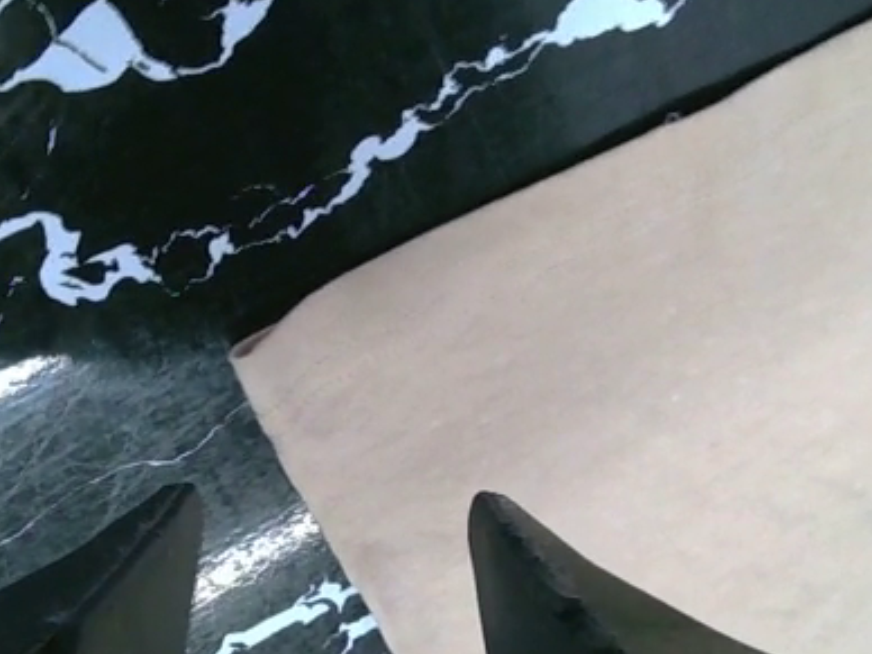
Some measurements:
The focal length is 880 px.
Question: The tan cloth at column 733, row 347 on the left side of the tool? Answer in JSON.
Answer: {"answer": false}

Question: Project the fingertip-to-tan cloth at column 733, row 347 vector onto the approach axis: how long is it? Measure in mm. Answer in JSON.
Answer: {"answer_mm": 85}

